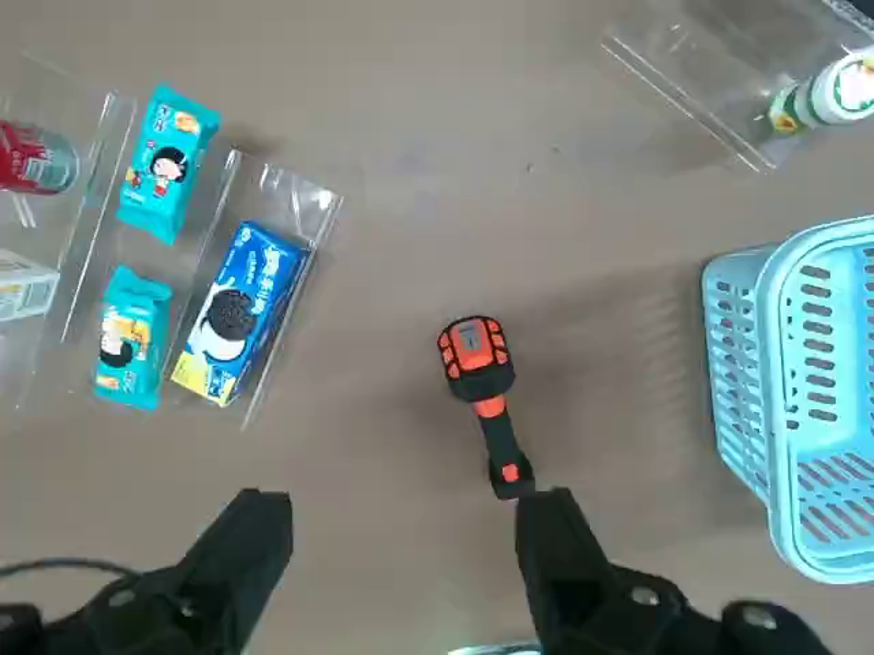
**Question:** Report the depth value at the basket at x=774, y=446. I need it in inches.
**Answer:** 17.8

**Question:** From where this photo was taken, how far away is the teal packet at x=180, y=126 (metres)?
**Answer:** 0.439

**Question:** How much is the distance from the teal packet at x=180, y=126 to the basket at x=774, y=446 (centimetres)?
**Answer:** 57.4

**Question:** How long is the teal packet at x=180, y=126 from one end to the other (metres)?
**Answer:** 0.119

